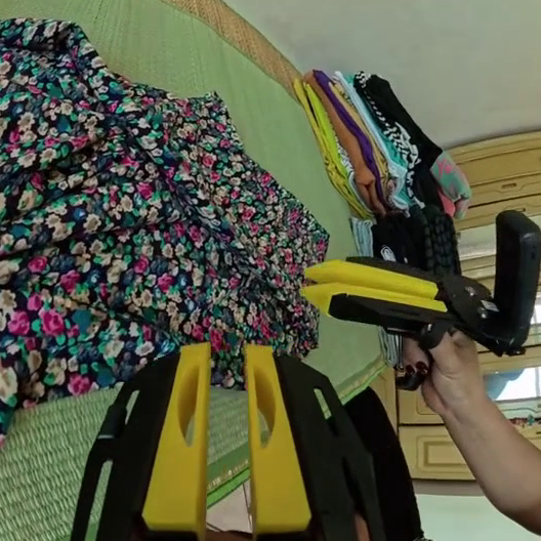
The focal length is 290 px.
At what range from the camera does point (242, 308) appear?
25.6 centimetres

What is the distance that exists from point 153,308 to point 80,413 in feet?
0.268

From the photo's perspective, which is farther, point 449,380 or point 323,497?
point 449,380

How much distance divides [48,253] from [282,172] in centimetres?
38.1

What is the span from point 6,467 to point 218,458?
152 mm

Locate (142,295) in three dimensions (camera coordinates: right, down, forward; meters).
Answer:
(-0.083, 0.014, 0.179)

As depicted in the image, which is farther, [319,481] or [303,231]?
[303,231]

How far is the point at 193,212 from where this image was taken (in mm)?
229

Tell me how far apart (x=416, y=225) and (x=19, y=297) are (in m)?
0.747

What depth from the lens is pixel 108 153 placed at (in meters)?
0.176

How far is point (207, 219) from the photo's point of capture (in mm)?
230

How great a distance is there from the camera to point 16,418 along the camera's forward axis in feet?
0.297

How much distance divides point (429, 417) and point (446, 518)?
0.606 meters

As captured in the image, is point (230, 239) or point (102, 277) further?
point (230, 239)

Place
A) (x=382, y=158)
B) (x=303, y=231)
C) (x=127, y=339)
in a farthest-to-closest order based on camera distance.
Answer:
(x=382, y=158), (x=303, y=231), (x=127, y=339)

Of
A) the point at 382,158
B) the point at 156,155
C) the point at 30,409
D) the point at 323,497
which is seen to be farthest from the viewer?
the point at 382,158

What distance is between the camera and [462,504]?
97.2 centimetres

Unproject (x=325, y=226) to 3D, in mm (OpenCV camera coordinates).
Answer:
(100, -82, 539)

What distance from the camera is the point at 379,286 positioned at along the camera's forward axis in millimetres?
212

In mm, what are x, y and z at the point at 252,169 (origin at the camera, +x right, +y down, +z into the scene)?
(-18, -116, 329)

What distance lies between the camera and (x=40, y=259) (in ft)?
0.406

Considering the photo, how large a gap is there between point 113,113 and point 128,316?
148 mm

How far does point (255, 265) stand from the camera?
0.851 feet
